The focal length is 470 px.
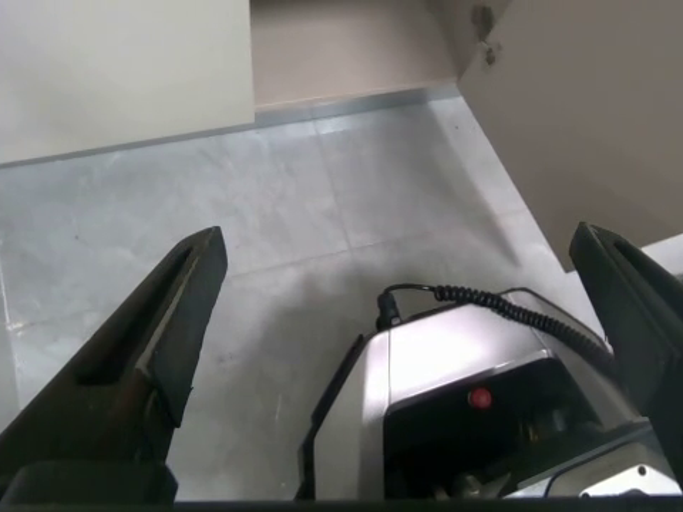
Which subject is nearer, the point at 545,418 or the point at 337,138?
the point at 545,418

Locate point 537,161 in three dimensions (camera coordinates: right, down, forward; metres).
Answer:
(0.330, -0.160, 0.771)

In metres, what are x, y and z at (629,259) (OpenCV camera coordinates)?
(0.073, 0.001, 0.115)

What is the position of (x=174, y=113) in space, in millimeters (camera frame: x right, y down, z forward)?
(-235, -201, 670)

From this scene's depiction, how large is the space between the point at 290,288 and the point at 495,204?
1.462 ft

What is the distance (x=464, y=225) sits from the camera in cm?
91.1

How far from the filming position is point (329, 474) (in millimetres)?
531

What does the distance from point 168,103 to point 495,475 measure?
0.619 m

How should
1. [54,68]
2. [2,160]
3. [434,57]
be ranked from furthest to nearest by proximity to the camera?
[434,57], [2,160], [54,68]

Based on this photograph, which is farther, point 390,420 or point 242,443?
point 242,443

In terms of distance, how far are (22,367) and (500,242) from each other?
851mm

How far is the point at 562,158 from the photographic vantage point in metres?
0.718

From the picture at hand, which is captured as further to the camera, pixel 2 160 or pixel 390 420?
pixel 2 160

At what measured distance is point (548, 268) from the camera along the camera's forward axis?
0.917 meters

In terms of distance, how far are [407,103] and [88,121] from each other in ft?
1.847

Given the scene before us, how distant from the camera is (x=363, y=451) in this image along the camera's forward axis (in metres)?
0.536

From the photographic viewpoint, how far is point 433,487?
0.545 m

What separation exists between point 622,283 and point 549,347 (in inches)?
22.00

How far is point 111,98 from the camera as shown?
23.76 inches

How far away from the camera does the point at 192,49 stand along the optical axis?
0.555 meters

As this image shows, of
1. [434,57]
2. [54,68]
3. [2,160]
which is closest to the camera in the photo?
[54,68]

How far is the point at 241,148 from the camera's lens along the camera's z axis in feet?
2.874

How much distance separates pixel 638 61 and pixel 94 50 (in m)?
0.631
